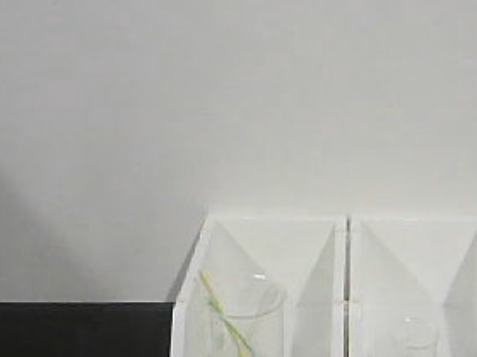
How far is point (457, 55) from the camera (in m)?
0.846
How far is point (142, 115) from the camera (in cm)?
87.0
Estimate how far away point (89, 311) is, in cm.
96.0
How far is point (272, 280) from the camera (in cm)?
93.7
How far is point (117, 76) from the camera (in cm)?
85.6
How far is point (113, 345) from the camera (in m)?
0.906
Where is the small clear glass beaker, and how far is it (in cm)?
(411, 349), 86.7 cm
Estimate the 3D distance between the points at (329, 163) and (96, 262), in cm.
28.7
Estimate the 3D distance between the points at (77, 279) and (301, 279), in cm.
25.7
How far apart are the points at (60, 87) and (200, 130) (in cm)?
14.8
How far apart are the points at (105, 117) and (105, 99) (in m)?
0.020
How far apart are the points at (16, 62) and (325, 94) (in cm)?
31.7
